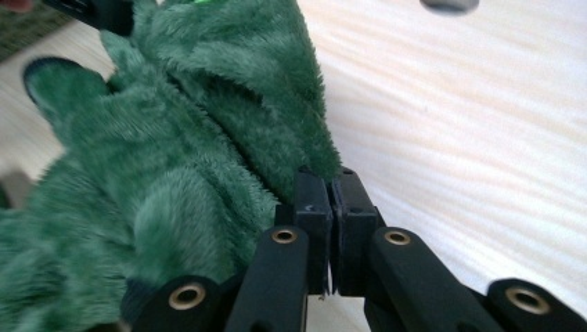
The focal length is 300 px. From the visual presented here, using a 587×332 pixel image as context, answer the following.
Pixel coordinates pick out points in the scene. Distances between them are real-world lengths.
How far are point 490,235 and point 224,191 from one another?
140 mm

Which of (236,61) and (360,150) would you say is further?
(360,150)

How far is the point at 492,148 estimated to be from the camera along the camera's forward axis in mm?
182

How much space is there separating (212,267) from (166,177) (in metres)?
0.033

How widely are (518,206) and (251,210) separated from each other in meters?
0.151

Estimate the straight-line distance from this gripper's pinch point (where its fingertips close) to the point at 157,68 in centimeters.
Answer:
8.0

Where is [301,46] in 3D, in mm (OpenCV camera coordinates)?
(3, -40, 100)

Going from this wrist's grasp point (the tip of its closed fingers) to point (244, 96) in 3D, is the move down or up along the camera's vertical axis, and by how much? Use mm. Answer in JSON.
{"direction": "up", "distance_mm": 31}

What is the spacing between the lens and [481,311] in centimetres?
4.8

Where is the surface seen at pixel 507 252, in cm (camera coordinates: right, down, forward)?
(10.8, 4.4, 15.1)

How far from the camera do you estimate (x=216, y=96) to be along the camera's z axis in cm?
11.1

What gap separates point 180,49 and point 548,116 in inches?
8.63

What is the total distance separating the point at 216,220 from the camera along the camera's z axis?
9.4 cm

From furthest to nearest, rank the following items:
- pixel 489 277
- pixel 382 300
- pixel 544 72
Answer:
1. pixel 544 72
2. pixel 489 277
3. pixel 382 300

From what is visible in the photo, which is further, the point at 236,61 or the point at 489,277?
the point at 489,277

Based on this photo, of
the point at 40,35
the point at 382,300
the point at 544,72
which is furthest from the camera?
the point at 40,35

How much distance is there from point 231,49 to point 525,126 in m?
0.189

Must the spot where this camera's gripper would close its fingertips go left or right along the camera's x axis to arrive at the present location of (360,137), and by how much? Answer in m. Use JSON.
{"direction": "right", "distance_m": 0.035}

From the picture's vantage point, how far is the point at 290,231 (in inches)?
2.75

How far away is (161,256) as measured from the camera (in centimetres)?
8.7

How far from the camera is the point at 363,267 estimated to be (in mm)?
75

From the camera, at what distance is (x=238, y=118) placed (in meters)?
0.108

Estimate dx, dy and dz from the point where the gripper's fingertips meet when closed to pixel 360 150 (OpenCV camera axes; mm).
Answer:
(34, -16, 78)

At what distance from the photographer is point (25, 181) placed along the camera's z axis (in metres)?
0.203

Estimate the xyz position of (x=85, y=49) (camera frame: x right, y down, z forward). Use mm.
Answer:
(-189, -106, 272)

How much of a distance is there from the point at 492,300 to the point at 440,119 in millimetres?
166

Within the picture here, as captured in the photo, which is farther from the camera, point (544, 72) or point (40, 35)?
point (40, 35)
